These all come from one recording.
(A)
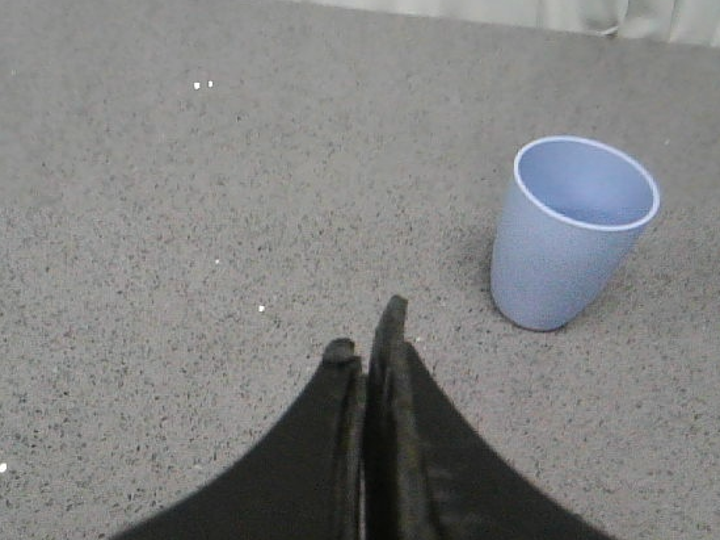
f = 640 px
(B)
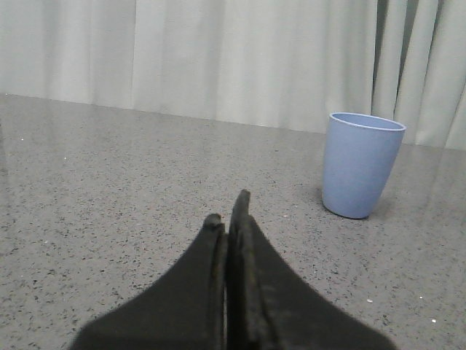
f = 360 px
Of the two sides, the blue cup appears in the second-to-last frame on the right.
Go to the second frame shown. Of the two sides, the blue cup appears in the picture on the right.
